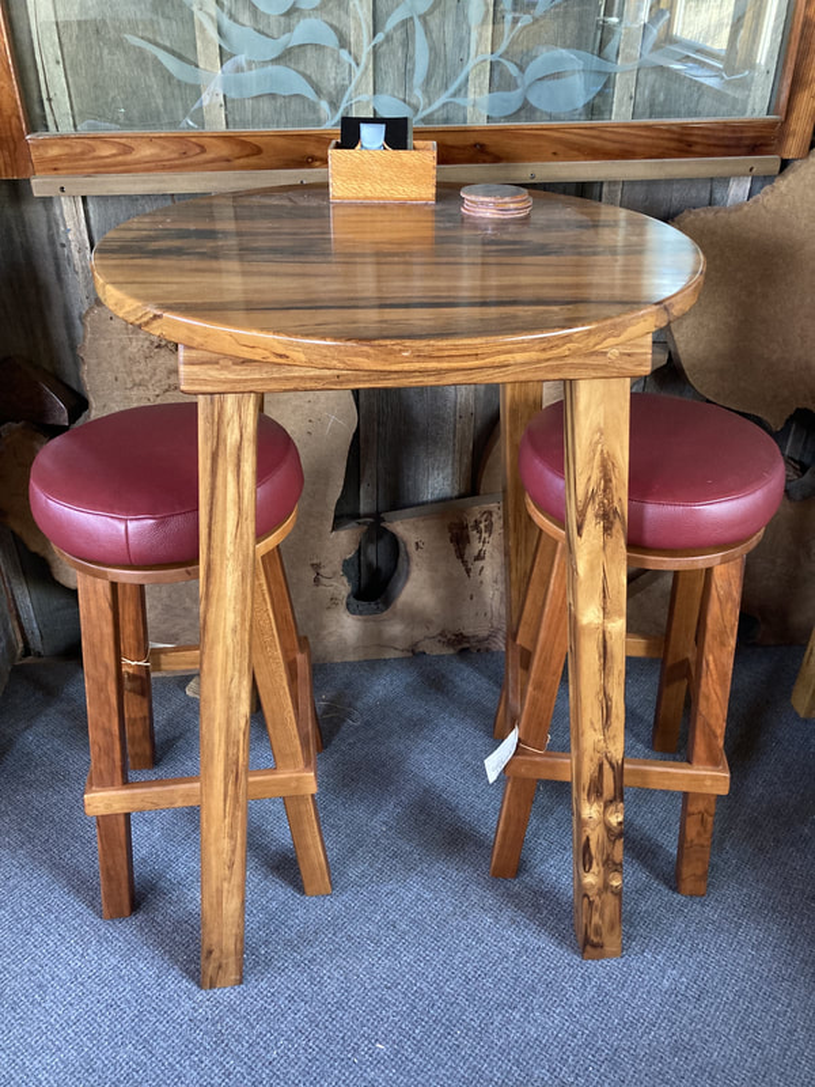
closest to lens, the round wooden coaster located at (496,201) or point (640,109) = round wooden coaster located at (496,201)
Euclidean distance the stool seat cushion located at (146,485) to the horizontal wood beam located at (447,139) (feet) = 3
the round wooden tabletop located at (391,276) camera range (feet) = 6
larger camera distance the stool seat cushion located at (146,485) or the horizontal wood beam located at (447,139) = horizontal wood beam
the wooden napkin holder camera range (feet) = 7
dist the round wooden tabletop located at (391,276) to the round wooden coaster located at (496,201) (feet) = 1
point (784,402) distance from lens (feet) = 8
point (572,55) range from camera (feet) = 7
